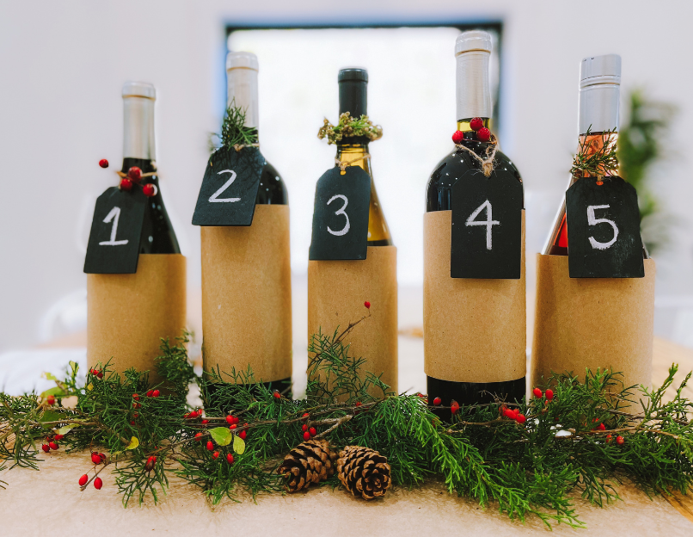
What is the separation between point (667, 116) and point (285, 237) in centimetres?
290

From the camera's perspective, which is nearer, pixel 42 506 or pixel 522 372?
pixel 42 506

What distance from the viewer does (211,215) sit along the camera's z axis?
1.54ft

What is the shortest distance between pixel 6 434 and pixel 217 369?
0.61ft

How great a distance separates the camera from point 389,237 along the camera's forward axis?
0.55 meters

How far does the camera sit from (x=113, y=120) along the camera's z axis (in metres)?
2.16

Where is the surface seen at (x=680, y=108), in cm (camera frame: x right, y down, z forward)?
(192, -92, 267)

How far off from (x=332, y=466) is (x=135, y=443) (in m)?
0.17

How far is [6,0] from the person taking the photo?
146cm

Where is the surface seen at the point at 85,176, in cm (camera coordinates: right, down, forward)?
(-114, -40, 204)

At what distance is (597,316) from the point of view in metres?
0.43

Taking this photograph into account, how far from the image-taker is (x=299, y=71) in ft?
10.2

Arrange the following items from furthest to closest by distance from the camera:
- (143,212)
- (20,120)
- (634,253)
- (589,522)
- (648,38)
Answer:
1. (648,38)
2. (20,120)
3. (143,212)
4. (634,253)
5. (589,522)

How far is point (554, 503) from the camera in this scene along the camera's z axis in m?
0.33

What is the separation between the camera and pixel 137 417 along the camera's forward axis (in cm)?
43

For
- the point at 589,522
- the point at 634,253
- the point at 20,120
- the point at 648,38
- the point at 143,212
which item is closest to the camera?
the point at 589,522

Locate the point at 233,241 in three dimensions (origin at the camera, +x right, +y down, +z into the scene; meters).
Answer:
(-0.12, -0.03, 0.49)

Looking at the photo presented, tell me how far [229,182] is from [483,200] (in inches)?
10.0

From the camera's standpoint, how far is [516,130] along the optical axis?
3.03 metres

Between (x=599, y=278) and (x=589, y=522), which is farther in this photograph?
(x=599, y=278)

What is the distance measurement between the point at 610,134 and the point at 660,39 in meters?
3.09

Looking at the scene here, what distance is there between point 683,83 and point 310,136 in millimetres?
2270

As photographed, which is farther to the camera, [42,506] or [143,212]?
[143,212]
